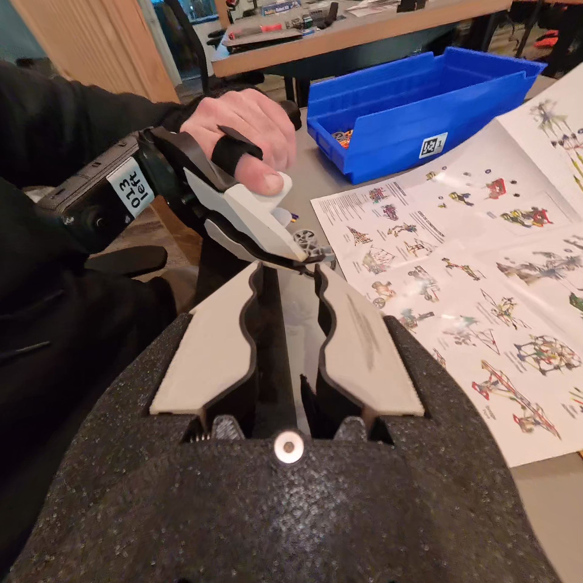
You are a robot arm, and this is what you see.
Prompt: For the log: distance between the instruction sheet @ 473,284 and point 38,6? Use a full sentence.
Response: The distance separating the instruction sheet @ 473,284 and point 38,6 is roughly 852 millimeters.

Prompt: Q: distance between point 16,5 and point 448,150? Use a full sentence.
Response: A straight line from point 16,5 to point 448,150 would be 814 millimeters long.

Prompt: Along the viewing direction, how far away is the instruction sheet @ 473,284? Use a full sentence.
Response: The instruction sheet @ 473,284 sits 253 millimeters from the camera.

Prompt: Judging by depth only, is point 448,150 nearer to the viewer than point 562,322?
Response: No

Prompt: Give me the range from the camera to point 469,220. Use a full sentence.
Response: The distance between the lens and point 469,220 is 322 millimeters.

